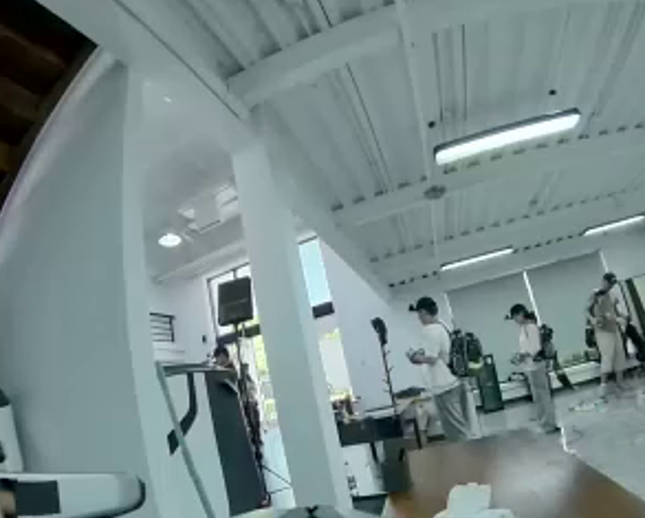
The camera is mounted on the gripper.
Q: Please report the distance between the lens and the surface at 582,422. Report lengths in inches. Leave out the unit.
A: 114.3
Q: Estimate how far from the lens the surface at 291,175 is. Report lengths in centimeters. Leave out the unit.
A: 256.7
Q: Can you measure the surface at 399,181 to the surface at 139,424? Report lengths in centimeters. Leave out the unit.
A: 309.3
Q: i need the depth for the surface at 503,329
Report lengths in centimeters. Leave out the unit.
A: 461.1
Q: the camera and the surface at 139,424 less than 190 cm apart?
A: Yes.
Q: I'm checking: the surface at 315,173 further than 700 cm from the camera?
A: No.
